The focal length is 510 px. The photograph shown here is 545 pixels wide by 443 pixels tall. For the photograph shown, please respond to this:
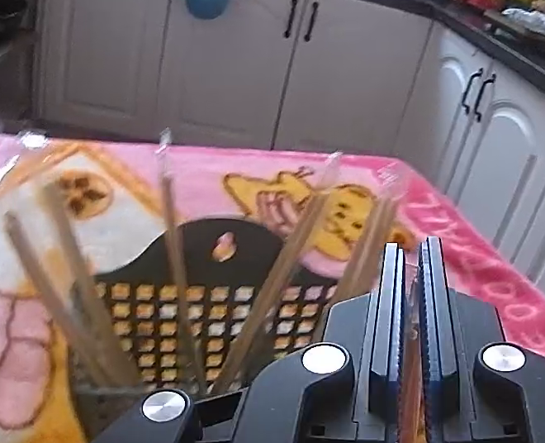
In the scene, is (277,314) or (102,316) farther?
(277,314)

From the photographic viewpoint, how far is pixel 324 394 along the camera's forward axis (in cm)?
7.9

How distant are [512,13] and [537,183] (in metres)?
0.788

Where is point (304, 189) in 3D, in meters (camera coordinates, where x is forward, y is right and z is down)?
(0.649, 0.041, -0.041)

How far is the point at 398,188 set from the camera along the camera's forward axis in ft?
2.302

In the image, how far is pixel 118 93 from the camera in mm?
1581

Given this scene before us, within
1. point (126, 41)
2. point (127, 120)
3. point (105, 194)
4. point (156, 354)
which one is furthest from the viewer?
point (127, 120)

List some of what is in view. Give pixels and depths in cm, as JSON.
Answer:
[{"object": "black basket", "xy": [205, 300], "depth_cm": 30.2}]

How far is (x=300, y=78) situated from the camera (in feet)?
5.113

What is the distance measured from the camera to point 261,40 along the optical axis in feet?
4.863

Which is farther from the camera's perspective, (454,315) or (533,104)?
(533,104)

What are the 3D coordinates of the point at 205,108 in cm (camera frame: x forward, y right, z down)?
(161.6, -22.5, -35.4)

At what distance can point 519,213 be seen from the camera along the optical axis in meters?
0.943

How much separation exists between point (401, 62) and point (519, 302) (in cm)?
119.0

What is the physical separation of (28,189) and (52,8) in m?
1.160

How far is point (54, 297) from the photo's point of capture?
0.220 meters

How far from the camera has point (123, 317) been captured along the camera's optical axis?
11.65 inches

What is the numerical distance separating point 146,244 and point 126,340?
20.3cm
